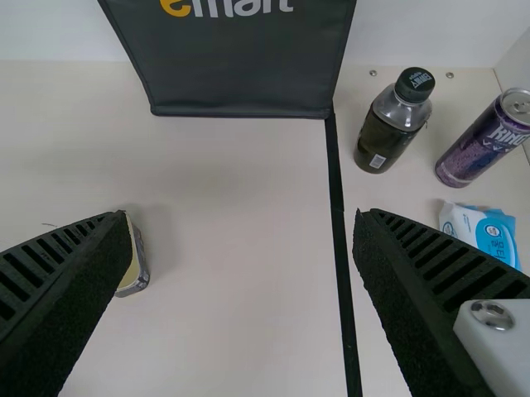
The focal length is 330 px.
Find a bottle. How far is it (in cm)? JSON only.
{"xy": [392, 124], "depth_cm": 40.4}
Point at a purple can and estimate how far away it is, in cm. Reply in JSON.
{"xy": [484, 141], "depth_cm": 40.4}
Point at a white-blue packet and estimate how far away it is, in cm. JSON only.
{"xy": [479, 235], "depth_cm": 42.2}
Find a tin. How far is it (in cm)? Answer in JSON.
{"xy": [137, 269], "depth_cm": 40.3}
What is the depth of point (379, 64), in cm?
61.3
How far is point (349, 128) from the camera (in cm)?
54.6
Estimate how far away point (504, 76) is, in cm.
59.0
